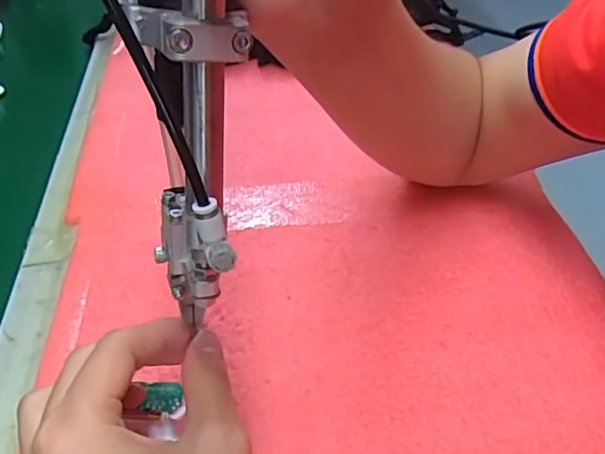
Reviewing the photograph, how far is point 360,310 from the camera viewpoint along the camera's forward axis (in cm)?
35.1

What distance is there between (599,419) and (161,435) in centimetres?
22.9

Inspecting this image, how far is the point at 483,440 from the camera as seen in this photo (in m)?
0.289

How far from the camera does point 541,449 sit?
0.933ft

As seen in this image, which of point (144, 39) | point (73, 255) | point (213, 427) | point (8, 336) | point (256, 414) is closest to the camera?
point (144, 39)

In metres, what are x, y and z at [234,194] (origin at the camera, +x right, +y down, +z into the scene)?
(-0.051, -0.025, 0.432)

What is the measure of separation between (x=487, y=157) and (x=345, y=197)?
109 mm

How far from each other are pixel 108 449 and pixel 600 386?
0.258 meters

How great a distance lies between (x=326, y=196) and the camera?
1.420ft

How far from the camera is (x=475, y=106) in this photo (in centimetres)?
35.2

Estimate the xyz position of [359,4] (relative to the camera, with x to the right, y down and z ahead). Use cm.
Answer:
(2.3, -8.9, 22.6)

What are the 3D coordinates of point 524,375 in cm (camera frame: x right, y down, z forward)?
(12.5, 8.4, 31.7)

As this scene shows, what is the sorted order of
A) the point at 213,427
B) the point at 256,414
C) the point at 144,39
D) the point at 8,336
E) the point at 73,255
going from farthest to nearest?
the point at 73,255, the point at 8,336, the point at 256,414, the point at 213,427, the point at 144,39

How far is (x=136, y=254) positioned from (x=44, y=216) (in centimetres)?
8.9

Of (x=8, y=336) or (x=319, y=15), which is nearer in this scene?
(x=319, y=15)

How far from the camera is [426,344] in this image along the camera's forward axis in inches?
13.06

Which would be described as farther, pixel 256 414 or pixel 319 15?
pixel 256 414

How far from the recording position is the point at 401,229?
0.405 m

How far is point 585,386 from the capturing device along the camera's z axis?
0.310 meters

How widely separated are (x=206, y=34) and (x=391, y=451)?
219mm

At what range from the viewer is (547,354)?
0.326m

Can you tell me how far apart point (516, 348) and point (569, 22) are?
0.189 metres

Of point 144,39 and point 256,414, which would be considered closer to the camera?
point 144,39
